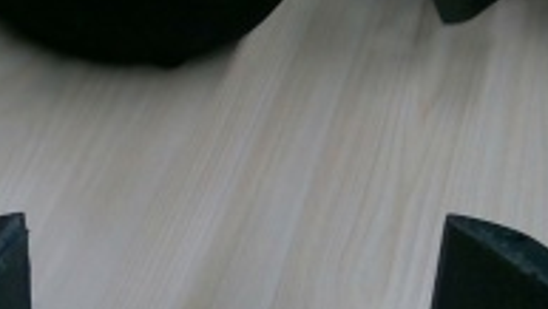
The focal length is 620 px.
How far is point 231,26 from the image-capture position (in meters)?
0.29

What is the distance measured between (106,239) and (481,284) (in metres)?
0.17

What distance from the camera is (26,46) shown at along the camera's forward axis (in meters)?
0.29

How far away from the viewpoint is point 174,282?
223 mm

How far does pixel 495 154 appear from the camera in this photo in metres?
0.30

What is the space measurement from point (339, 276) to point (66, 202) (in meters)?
0.11

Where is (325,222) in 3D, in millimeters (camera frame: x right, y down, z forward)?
(20, 28, 255)

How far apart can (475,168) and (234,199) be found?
0.365 feet

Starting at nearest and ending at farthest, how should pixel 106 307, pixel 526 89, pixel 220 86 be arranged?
pixel 106 307 < pixel 220 86 < pixel 526 89

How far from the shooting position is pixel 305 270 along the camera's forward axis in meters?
0.24

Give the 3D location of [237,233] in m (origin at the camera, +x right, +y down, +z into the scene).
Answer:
(-0.015, 0.031, 0.242)

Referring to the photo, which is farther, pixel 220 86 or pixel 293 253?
pixel 220 86

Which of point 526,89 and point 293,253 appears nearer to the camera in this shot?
point 293,253

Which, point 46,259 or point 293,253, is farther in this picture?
point 293,253

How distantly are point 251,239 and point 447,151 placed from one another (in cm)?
10.5

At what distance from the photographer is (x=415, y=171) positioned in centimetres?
28.1

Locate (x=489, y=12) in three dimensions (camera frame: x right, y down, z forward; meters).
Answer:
(0.115, -0.076, 0.365)

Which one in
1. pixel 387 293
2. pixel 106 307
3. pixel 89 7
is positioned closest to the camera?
pixel 106 307

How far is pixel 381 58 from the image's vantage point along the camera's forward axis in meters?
0.33

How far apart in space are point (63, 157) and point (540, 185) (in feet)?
0.68

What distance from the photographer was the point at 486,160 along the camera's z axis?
294mm

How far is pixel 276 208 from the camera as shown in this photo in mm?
254

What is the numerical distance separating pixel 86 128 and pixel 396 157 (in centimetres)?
13.7
